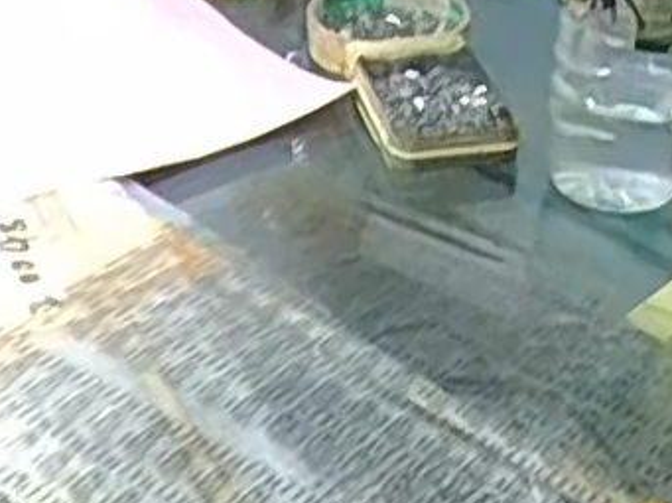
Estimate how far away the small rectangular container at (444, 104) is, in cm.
57.5
